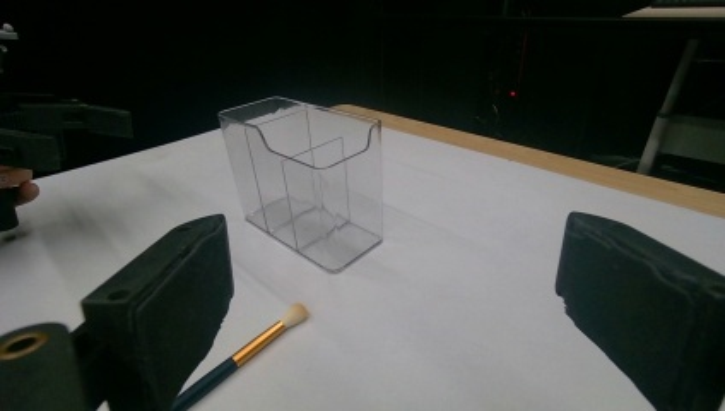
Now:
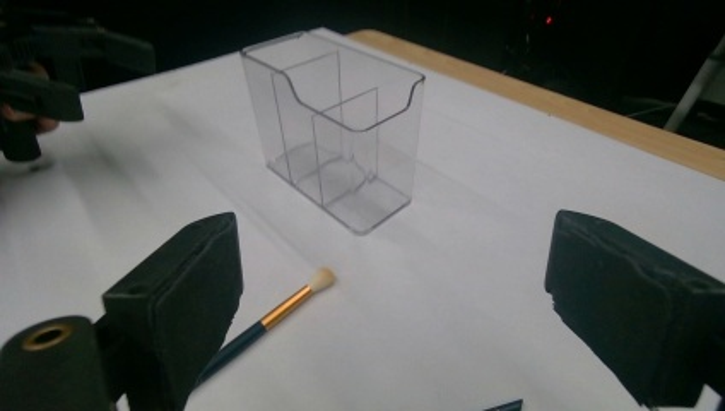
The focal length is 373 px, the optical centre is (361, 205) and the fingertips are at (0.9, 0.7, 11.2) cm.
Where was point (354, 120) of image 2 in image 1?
[320, 161]
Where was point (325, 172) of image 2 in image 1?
[300, 221]
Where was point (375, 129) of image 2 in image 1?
[340, 167]
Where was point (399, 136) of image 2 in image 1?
[363, 176]
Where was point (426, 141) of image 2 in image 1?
[396, 189]
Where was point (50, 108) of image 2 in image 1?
[28, 158]
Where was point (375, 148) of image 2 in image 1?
[346, 196]
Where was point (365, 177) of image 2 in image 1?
[336, 222]
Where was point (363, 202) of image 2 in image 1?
[335, 244]
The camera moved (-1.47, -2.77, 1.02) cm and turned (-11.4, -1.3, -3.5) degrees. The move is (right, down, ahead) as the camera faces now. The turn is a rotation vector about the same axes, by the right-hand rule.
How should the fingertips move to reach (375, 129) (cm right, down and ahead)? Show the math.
In image 1: (340, 167)
Lens distortion: small
Corrected for the turn = (340, 167) rotated by (11.4, 1.3, 3.5) degrees = (353, 89)
Shift in y = 89 - 129 = -40 px
Pixels from centre = 89 - 205 = -116 px
Depth = (focal length * move down - pixels from centre * move ahead) / shift = (373 * (-2.77) - (-116) * 1.02) / (-40) = (-1033.21 - (-118.32)) / (-40) = -914.89 / (-40) = 22.9 cm
Right of the camera = (x - centre x) * depth / focal length = (375 - 361) * 22.9 / 373 = 0.9 cm
Down from the camera = (y - centre y) * depth / focal length = (129 - 205) * 22.9 / 373 = -4.7 cm
From the fingertips = (right, down, depth) - fingertips = (0.9, -4.7, 22.9) - (0.9, 0.7, 11.2) = (0.0, -5.4, 11.7) cm
Is that point where the fingertips would close? no
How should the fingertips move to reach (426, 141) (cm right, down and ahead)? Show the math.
In image 1: (396, 189)
Lens distortion: small
Corrected for the turn = (396, 189) rotated by (11.4, 1.3, 3.5) degrees = (409, 115)
Shift in y = 115 - 141 = -26 px
Pixels from centre = 115 - 205 = -90 px
Depth = (focal length * move down - pixels from centre * move ahead) / shift = (373 * (-2.77) - (-90) * 1.02) / (-26) = (-1033.21 - (-91.8)) / (-26) = -941.41 / (-26) = 36.2 cm
Right of the camera = (x - centre x) * depth / focal length = (426 - 361) * 36.2 / 373 = 6.3 cm
Down from the camera = (y - centre y) * depth / focal length = (141 - 205) * 36.2 / 373 = -6.2 cm
From the fingertips = (right, down, depth) - fingertips = (6.3, -6.2, 36.2) - (0.9, 0.7, 11.2) = (5.4, -6.9, 25.0) cm
Is that point where the fingertips would close? no
